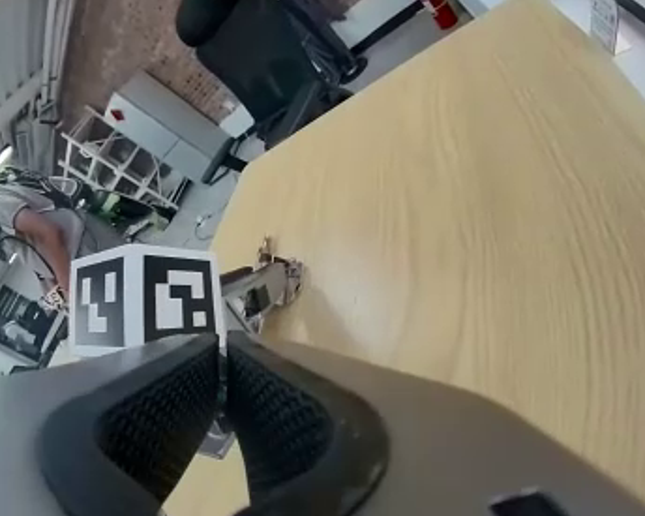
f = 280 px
Work out how far the clip at [270, 280] is from the camera's viewpoint. Measure in inches. Digits only.
10.9
what depth is the point at [49, 45] at
Measure in inches. Digits only.
58.0
Need depth of the point at [6, 87] from the camera. Measure in inches. Digits only.
61.2
What is the distance between the camera and the point at [475, 122] (inches)? Digits only.
9.8
Estimate depth: the point at [330, 25]. Measure in inches. Digits only.
75.4
